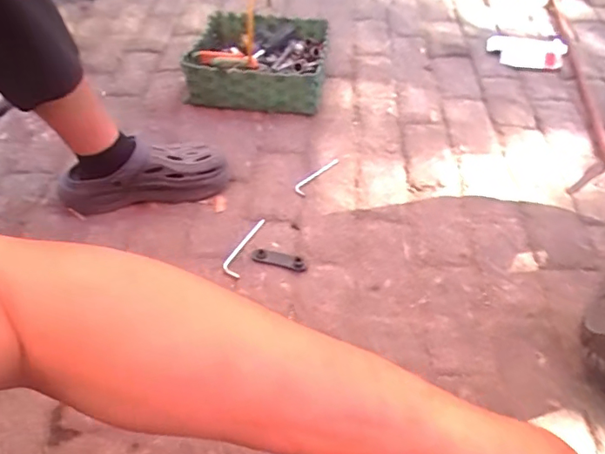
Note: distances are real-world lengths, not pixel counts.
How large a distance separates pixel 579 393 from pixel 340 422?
0.59 metres

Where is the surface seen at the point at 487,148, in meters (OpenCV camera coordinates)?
(0.401, -0.170, 1.100)

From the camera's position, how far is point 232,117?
1187 millimetres

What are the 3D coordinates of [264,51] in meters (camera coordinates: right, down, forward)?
(-0.095, -0.434, 1.256)

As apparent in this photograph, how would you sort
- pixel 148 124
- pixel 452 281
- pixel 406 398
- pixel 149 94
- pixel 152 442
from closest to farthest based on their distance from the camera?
pixel 406 398, pixel 152 442, pixel 452 281, pixel 148 124, pixel 149 94

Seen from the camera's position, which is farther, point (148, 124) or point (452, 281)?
point (148, 124)

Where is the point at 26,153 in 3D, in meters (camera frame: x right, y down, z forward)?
(-0.613, -0.163, 1.122)

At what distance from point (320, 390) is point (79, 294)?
0.14 metres

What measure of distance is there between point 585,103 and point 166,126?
0.99 m

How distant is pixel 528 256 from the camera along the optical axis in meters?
0.89

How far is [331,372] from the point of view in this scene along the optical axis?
28.3 cm

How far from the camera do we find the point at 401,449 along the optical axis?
0.27 m

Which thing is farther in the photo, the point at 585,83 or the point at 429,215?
the point at 585,83

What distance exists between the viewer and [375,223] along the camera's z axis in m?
0.95

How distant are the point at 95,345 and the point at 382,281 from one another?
24.63 inches

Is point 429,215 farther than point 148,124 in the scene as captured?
No

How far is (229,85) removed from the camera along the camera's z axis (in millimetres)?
1144

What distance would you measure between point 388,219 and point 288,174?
0.740ft

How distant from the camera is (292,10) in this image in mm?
1586

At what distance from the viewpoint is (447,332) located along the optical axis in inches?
30.79

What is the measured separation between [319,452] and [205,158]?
29.70 inches

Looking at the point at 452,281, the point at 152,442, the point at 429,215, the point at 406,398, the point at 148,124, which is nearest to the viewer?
the point at 406,398

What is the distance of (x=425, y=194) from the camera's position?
3.321ft
